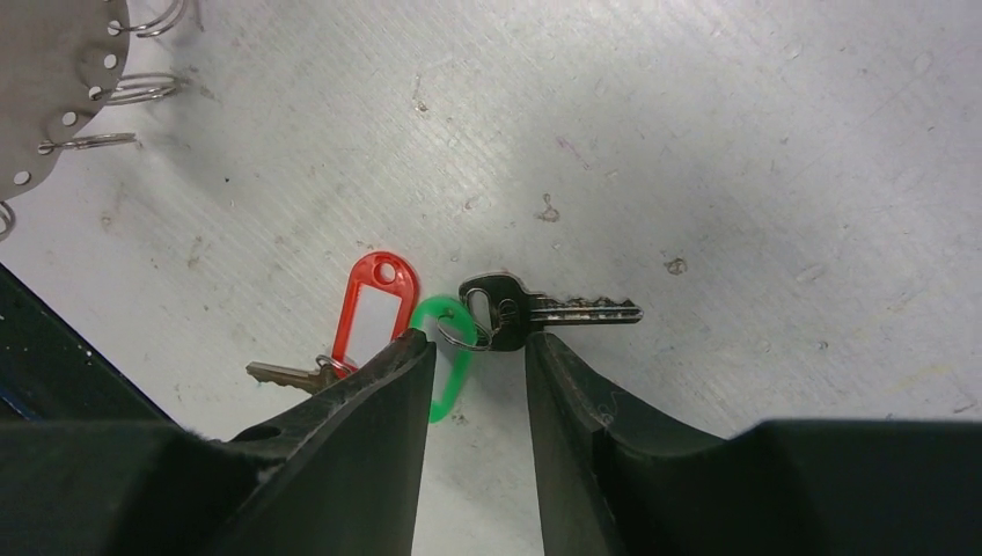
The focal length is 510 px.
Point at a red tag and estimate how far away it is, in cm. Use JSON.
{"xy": [383, 284], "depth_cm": 15.8}
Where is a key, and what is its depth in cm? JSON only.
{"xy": [522, 312], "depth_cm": 15.0}
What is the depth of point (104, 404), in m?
0.219
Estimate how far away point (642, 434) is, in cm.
7.2
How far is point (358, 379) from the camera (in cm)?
10.0
